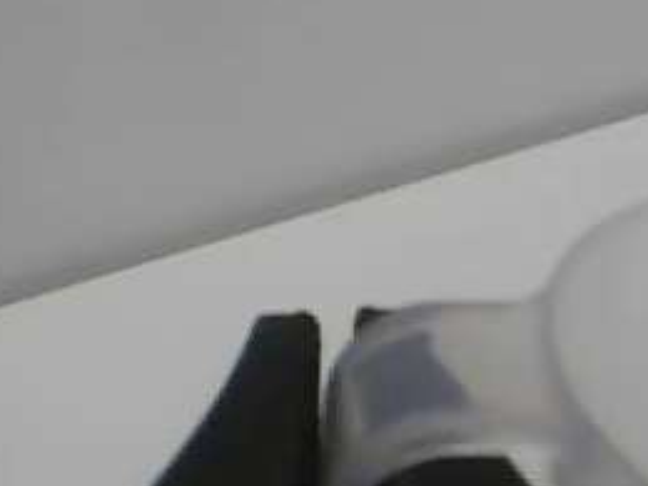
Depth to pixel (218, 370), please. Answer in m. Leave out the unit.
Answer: 0.39
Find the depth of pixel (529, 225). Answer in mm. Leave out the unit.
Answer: 430
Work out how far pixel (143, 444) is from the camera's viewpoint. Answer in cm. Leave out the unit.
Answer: 37
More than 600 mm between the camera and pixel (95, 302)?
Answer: No
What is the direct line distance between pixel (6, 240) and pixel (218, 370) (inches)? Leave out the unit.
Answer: 3
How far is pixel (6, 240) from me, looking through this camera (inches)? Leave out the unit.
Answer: 16
